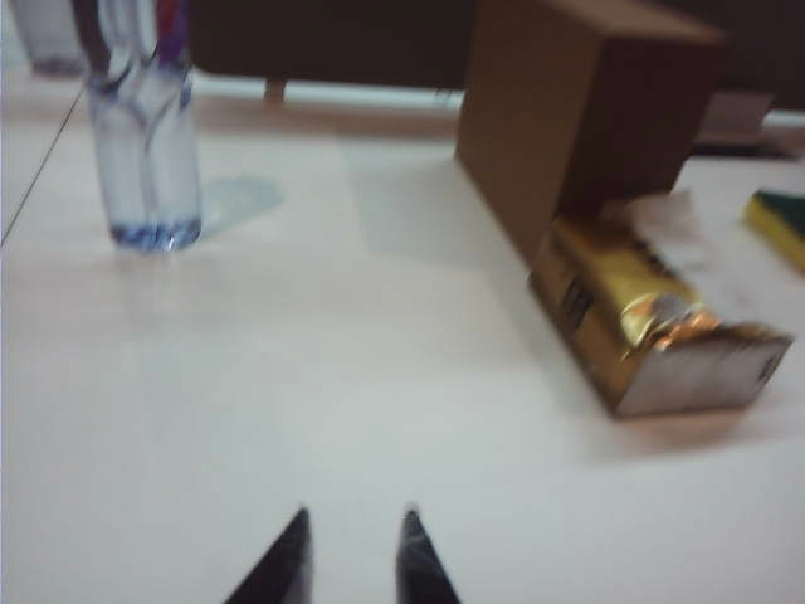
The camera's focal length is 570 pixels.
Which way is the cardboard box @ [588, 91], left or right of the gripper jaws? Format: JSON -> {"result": "right"}
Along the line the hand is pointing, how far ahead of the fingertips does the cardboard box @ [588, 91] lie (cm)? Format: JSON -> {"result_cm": 31.4}
